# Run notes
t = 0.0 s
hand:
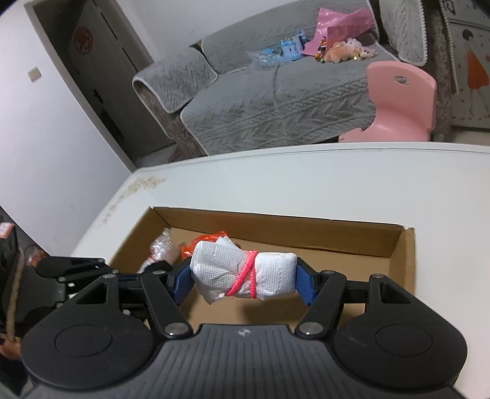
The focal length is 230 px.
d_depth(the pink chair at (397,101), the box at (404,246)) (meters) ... 0.373
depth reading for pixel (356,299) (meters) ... 0.084
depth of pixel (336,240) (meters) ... 0.187
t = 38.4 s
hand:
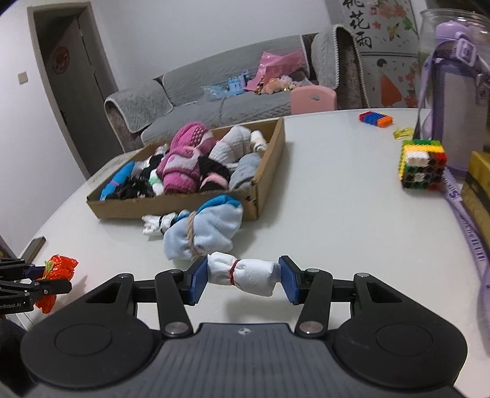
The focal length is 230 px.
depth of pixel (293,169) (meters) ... 0.321
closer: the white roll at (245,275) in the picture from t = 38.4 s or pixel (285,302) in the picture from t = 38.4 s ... white roll at (245,275) in the picture from t = 38.4 s
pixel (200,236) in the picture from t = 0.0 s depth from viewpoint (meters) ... 0.266
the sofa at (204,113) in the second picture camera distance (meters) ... 1.239
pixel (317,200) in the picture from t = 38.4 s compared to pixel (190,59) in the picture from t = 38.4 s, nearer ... pixel (317,200) in the picture from t = 38.4 s
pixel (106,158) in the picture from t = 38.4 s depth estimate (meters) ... 2.119
